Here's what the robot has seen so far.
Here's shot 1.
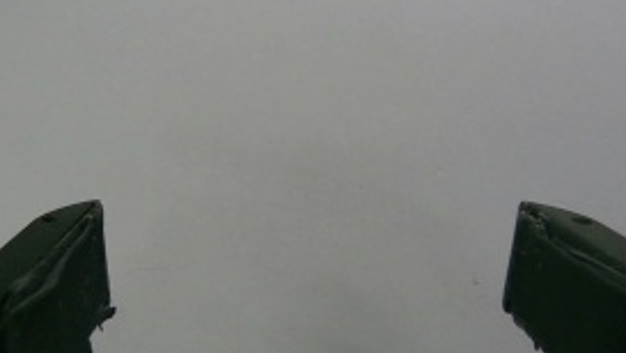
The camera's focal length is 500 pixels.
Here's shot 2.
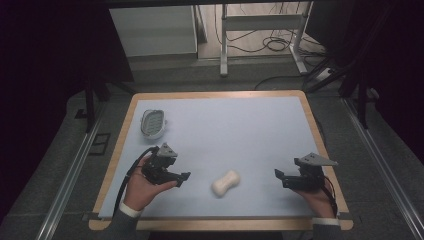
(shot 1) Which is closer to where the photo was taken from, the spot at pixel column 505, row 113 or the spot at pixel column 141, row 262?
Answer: spot at pixel column 141, row 262
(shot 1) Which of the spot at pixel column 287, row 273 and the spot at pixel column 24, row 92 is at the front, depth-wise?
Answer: spot at pixel column 287, row 273
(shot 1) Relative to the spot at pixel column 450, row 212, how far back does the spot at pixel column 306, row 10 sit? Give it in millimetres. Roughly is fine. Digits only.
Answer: 75
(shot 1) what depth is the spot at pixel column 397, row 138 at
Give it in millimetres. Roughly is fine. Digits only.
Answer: 193
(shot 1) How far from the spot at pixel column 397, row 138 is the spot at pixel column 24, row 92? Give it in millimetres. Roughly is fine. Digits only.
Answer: 164
